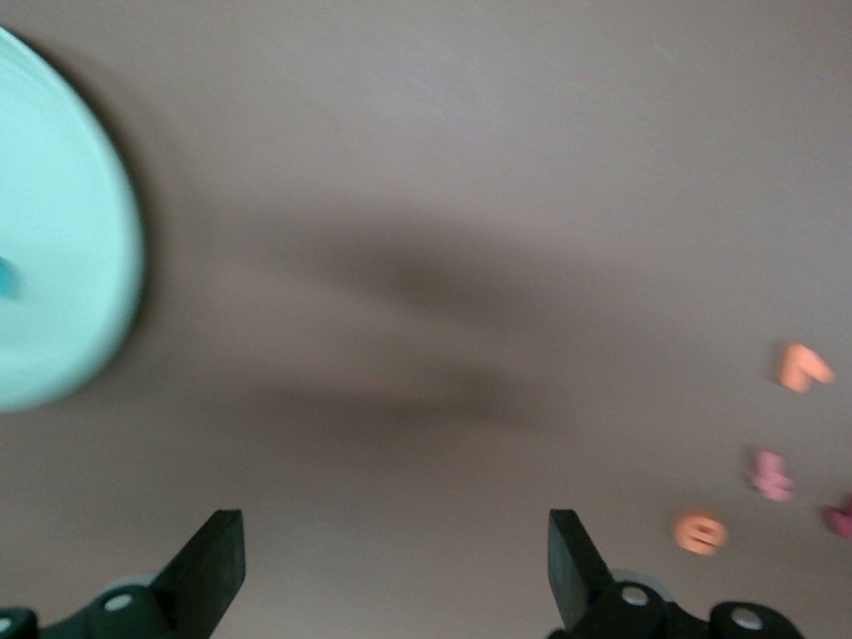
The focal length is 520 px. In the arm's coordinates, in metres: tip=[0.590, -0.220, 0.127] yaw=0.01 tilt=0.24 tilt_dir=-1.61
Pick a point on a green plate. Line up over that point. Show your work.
Green plate: pixel (72, 256)
Where the gripper would land: (413, 358)
Offset right in the picture ≈ -0.175 m
Offset up in the picture ≈ 0.063 m
Picture right, in the arm's axes = (cos(yaw), sin(yaw)) = (cos(0.01), sin(0.01)) = (1.000, 0.010)
Picture up, in the arm's axes = (-sin(yaw), cos(yaw)) = (-0.010, 1.000)
Move = offset right * picture right + offset up * picture up = -0.175 * (1.000, 0.010) + 0.063 * (-0.010, 1.000) = (-0.176, 0.061) m
Goal = tip + move = (0.590, -0.220) + (-0.176, 0.061) = (0.414, -0.159) m
Distance to move = sqrt((-0.176)^2 + 0.061^2) = 0.186 m
Lined up to begin with (within 0.02 m)? 0.186 >= 0.02, so no
